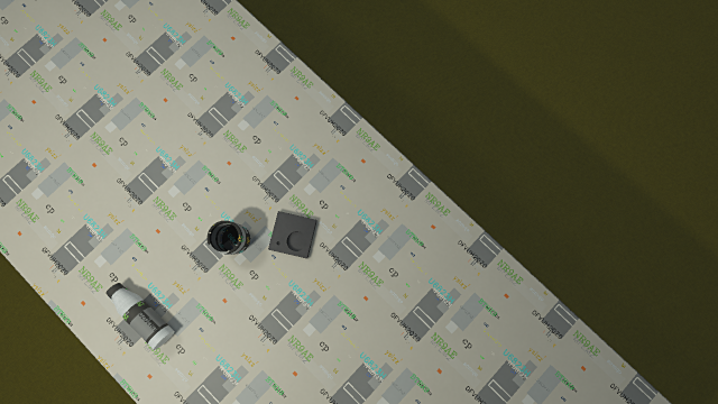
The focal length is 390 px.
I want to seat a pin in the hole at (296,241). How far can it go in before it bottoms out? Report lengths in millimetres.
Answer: 9mm
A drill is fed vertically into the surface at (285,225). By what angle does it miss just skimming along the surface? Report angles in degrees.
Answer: 90°
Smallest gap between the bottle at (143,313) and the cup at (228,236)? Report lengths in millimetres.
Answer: 167mm
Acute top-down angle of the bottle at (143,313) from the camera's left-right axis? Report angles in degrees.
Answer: 43°
